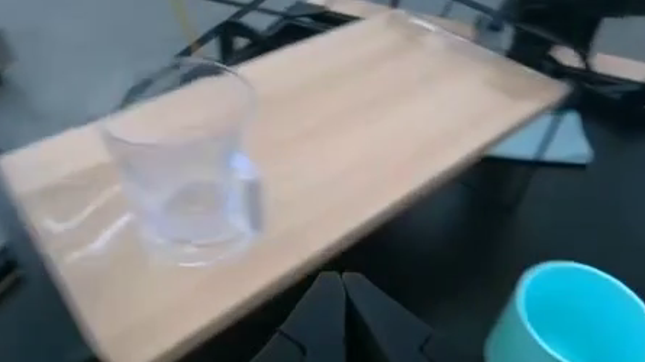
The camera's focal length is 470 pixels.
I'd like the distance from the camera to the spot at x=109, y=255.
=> 25.3 centimetres
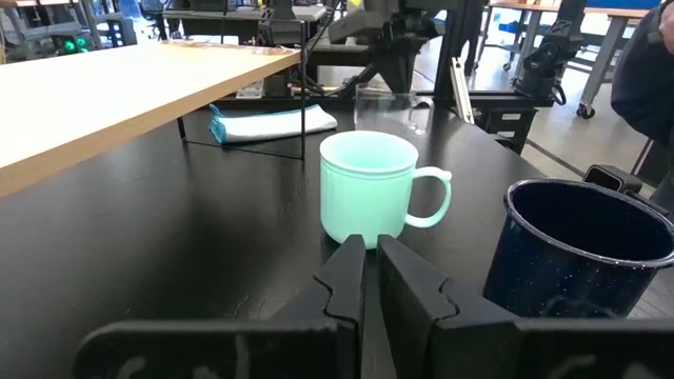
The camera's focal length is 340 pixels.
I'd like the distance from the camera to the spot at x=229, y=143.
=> 52.0 centimetres
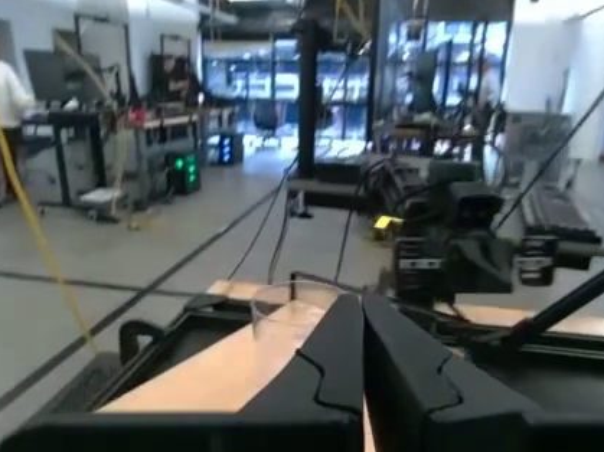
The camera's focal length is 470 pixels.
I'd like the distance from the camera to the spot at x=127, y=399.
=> 36.0 centimetres
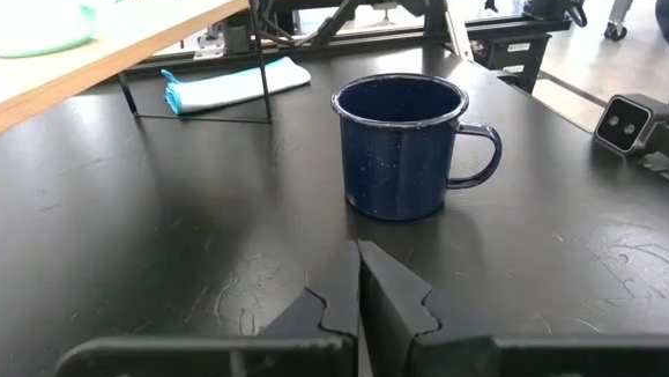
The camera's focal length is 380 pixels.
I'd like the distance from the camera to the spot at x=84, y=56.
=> 21.8 centimetres
